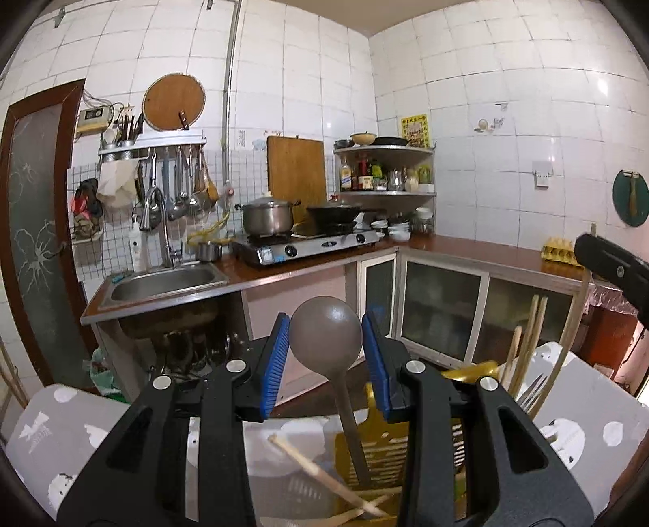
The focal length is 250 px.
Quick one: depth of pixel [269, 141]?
1402 millimeters.
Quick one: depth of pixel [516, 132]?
1110 millimeters.
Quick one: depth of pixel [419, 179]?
1721 millimeters.
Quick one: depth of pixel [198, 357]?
1156 millimeters.
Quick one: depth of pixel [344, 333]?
116 millimeters.
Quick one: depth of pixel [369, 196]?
1902 millimeters.
